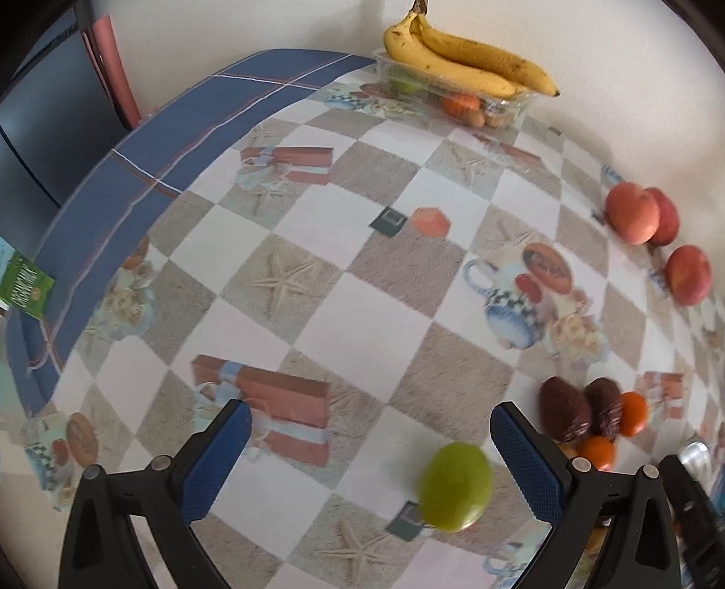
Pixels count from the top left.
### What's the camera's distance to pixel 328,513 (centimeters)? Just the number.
12.3

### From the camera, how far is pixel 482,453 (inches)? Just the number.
4.7

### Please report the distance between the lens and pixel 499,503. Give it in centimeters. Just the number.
12.5

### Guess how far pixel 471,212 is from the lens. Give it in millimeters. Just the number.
207

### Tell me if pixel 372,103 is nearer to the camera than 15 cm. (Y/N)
N

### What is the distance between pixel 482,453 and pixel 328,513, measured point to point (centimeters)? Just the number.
8.9

